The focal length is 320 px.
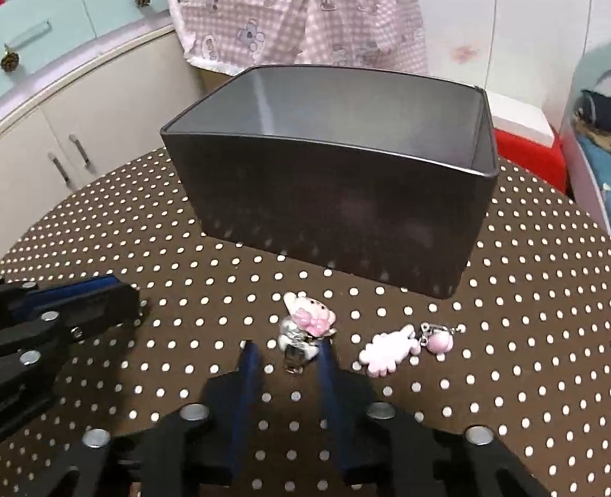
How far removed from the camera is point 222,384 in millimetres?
88

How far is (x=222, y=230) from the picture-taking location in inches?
6.77

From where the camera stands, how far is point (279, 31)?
61.8 centimetres

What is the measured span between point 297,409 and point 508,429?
8.7 cm

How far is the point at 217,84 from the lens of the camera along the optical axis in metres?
0.890

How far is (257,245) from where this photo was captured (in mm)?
168

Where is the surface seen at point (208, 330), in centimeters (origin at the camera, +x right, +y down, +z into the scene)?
(-4.4, 3.7, 14.0)

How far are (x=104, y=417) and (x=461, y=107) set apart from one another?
0.233 m

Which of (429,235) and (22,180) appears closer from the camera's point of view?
(429,235)

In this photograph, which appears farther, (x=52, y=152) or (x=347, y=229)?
(x=52, y=152)

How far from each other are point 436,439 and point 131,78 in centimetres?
94.6

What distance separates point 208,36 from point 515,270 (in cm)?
92.2

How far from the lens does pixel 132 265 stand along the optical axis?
0.173 m

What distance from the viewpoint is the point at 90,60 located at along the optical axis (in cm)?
64.2

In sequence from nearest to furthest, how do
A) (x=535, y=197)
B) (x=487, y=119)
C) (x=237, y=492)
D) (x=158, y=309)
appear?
(x=237, y=492) → (x=487, y=119) → (x=158, y=309) → (x=535, y=197)

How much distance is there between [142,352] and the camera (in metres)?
0.134

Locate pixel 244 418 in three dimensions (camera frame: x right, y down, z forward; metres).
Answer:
(-0.016, 0.046, 0.077)

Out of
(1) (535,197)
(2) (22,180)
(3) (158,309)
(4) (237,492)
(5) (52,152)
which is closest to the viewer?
(4) (237,492)

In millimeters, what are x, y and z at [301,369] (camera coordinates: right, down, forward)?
(-1, 48, 122)

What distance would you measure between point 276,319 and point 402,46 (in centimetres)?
111.9

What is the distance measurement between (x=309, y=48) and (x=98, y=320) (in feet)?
2.286

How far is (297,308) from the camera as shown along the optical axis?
0.127m
